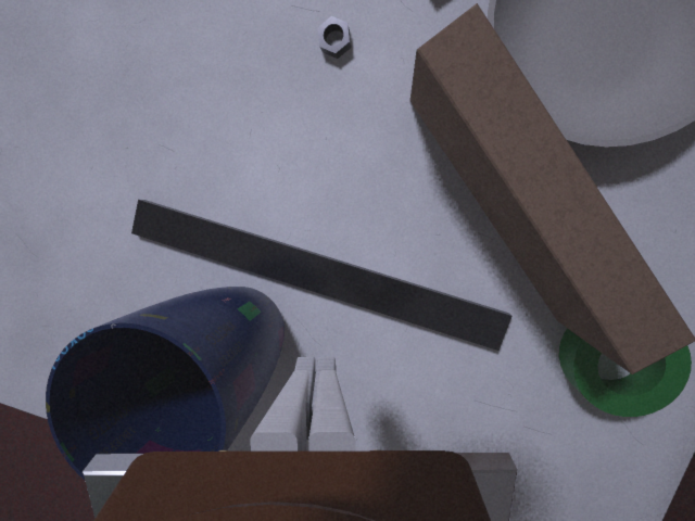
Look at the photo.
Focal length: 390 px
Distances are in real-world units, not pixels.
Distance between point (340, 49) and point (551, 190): 13.2 centimetres
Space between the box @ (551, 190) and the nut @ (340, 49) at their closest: 4.3 centimetres
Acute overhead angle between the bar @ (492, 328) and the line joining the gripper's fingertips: 16 deg
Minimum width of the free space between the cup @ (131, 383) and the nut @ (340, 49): 13.6 centimetres
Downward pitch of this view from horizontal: 79 deg
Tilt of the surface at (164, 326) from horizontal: 89 deg
